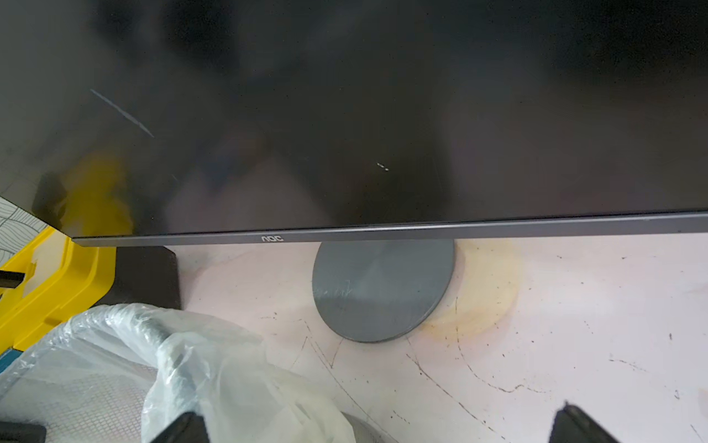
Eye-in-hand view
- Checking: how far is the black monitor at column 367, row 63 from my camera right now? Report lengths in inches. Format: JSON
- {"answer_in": 6.4}
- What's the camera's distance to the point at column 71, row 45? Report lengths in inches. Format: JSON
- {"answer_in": 7.9}
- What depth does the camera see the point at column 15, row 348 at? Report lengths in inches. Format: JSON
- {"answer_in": 20.7}
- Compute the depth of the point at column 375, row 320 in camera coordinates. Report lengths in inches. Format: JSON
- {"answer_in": 17.6}
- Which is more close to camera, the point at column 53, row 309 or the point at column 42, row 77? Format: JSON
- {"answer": "point at column 42, row 77"}
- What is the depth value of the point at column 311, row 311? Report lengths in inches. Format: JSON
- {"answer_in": 20.2}
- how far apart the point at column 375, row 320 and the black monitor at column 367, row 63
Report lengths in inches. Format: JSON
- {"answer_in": 13.1}
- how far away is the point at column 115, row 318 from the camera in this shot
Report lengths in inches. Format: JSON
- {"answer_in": 9.1}
